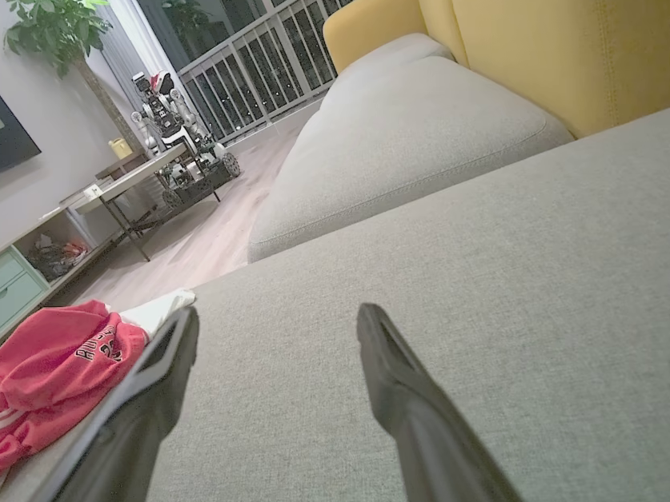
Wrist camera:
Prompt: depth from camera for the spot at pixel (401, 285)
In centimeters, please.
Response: 33.5 cm

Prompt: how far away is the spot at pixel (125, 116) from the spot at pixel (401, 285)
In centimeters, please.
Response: 385.7 cm

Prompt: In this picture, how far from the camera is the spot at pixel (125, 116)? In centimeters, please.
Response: 342.0 cm

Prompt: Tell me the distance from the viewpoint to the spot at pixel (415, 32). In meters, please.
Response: 2.644 m

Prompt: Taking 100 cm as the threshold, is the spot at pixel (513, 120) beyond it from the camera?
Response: nope

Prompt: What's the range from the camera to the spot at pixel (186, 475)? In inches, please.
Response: 10.1 in

